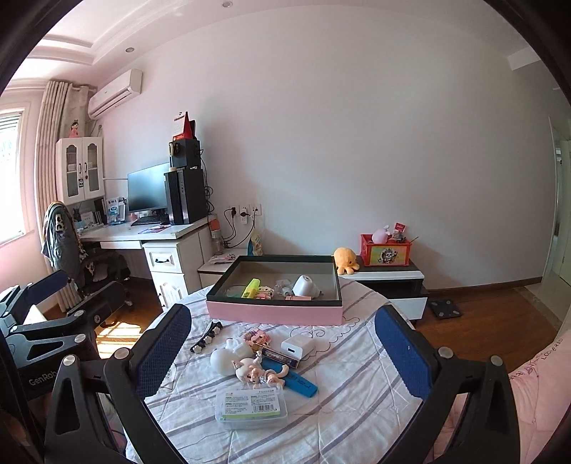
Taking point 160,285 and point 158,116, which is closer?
point 160,285

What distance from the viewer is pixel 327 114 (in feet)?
4.356

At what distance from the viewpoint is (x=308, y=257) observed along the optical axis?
24.65 inches

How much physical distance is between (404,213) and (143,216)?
87.61 inches

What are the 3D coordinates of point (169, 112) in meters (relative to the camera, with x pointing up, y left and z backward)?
(1.148, 0.976, -1.485)

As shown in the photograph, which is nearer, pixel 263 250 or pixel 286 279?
pixel 286 279

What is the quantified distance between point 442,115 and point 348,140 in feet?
2.833

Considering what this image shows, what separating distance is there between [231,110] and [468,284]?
2.527 metres

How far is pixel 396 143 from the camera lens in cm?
129.8

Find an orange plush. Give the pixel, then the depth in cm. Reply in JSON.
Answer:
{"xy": [345, 259], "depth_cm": 130.4}

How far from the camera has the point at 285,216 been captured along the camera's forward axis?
1585 mm

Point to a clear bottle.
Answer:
[284,286]

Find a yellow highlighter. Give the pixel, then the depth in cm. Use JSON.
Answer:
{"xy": [250, 288], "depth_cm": 49.2}

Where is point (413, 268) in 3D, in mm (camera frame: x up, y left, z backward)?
(-158, -888, -1281)

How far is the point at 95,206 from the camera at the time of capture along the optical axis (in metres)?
1.842

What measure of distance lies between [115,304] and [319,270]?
560 mm

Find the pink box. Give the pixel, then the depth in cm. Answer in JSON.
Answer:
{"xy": [274, 314], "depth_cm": 42.2}

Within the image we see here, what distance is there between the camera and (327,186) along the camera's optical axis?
147.6cm

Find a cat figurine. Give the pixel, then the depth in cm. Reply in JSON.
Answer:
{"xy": [255, 373], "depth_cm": 27.1}

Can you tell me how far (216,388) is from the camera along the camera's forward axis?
26.9 centimetres

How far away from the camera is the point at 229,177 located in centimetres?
156.8
